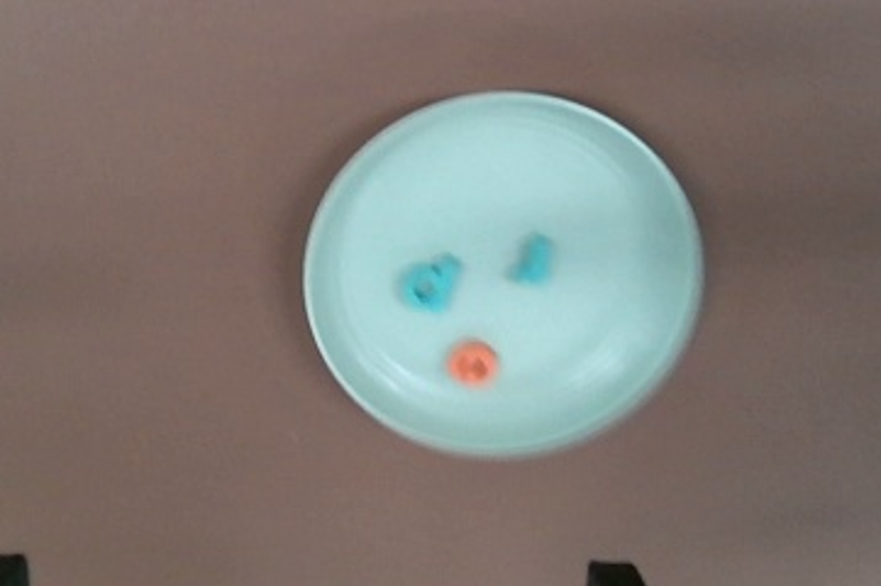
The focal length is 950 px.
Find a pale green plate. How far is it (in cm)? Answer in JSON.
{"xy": [489, 172], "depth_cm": 47.9}
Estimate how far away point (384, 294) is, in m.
0.504
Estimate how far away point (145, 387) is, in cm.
53.8
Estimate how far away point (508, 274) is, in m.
0.500
